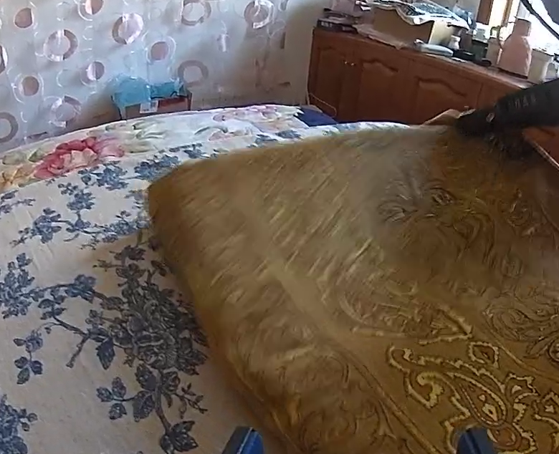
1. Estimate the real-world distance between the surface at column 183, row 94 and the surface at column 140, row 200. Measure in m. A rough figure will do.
About 1.70 metres
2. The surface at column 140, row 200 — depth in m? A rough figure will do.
About 0.34 metres
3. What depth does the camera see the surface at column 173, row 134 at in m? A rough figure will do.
About 1.27 metres
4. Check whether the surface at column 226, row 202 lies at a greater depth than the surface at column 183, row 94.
No
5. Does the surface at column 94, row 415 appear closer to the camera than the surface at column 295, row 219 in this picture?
Yes
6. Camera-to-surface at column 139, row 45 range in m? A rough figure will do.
About 1.85 metres
